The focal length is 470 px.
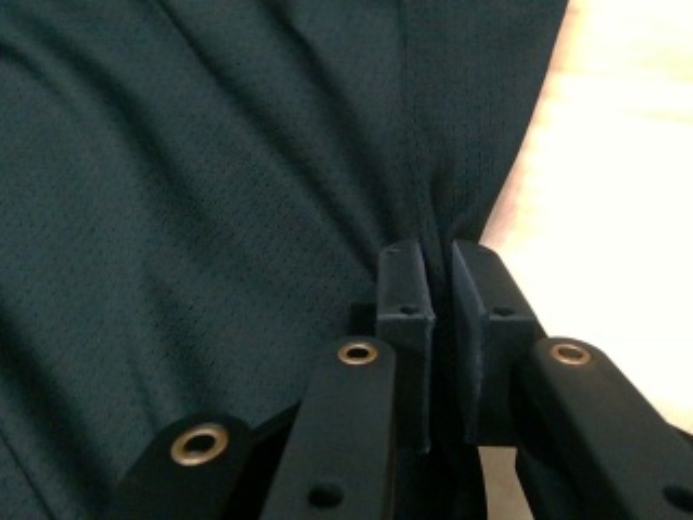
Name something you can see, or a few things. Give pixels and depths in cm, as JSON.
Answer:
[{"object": "shirt", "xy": [165, 163], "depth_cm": 13.3}]

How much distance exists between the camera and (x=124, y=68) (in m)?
0.153

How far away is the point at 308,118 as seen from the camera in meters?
0.130

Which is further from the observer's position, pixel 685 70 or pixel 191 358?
pixel 685 70

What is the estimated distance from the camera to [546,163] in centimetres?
12.7

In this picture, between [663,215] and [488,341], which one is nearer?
[488,341]

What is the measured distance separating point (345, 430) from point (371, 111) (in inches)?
3.65

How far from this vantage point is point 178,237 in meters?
0.121

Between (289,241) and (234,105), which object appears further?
(234,105)

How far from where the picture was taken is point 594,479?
0.160 ft

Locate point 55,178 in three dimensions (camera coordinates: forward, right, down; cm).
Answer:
(13.8, -8.1, -2.3)

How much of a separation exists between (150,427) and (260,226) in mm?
51

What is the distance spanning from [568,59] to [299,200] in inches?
3.44

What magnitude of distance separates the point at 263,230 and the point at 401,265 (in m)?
0.041

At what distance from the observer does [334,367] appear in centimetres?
7.0

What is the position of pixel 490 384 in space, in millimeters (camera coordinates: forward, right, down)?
(77, 24, 21)

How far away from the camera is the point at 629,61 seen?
0.442ft

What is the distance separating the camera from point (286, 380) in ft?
0.338
